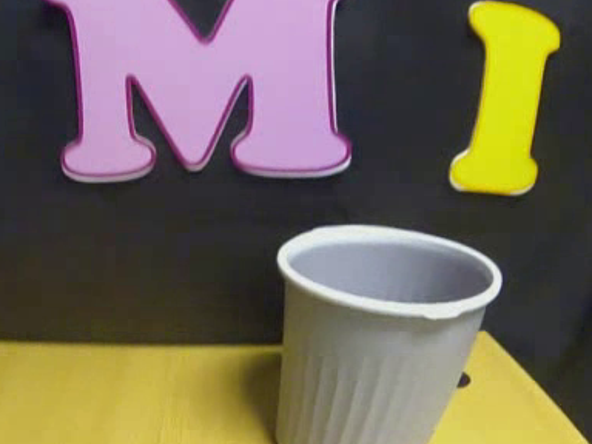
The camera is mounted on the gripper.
the surface at (173, 204) compared to the surface at (11, 3), nearer ... the surface at (11, 3)
the surface at (119, 176) or the white ribbed garbage bin located at (378, 353) farther away ... the surface at (119, 176)
the surface at (173, 79) depth ... 47.6 centimetres
the surface at (509, 364) z-depth ... 69.6 centimetres
